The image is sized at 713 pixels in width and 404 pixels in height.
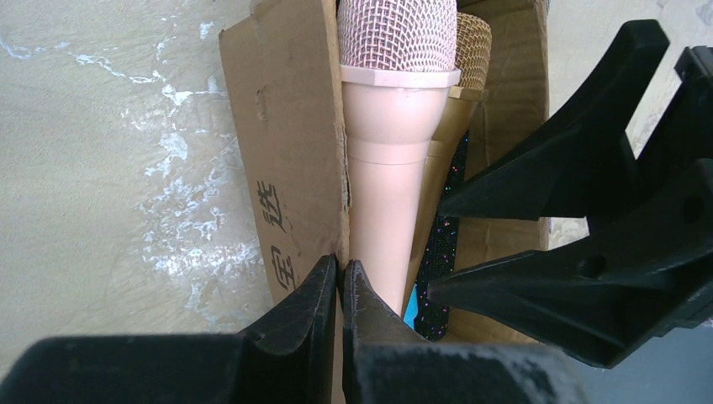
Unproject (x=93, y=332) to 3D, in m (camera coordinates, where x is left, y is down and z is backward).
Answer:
(0.199, 0.095, -0.267)

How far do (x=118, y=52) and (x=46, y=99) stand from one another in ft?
0.171

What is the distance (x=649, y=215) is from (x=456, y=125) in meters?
0.092

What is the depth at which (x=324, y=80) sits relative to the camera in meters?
0.115

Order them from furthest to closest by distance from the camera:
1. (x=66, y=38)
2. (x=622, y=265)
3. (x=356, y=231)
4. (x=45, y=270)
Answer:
1. (x=45, y=270)
2. (x=66, y=38)
3. (x=356, y=231)
4. (x=622, y=265)

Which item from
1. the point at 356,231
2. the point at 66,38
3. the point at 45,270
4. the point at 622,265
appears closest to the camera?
the point at 622,265

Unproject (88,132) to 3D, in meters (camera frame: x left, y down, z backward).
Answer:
(0.180, -0.047, -0.237)

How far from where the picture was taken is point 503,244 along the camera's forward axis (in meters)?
0.248

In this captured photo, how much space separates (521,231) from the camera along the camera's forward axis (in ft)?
0.771

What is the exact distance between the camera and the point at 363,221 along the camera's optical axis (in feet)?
0.495

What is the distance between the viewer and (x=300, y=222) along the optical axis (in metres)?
0.162

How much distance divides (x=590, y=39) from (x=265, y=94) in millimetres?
355

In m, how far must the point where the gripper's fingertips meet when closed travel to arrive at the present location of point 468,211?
0.085

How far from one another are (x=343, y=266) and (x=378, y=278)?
0.133 ft

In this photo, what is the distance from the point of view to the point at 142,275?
0.269 metres

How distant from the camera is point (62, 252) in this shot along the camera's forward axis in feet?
0.813

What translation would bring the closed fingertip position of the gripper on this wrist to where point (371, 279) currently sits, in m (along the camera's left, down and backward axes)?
(-0.012, 0.010, -0.018)

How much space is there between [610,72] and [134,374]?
17.0 cm

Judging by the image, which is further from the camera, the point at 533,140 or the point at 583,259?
the point at 533,140

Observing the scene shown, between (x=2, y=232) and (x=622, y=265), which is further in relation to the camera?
(x=2, y=232)

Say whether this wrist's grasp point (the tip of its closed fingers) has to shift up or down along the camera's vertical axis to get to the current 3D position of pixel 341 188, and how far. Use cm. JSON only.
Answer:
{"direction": "up", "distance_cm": 2.9}

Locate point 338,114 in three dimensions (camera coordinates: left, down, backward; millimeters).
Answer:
(7, -28, -116)

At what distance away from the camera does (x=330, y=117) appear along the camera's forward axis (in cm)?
11.9

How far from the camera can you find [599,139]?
0.153 m

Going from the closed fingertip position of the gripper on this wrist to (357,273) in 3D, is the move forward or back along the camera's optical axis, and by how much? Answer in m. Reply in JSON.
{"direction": "back", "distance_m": 0.030}

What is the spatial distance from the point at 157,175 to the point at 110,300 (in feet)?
0.329
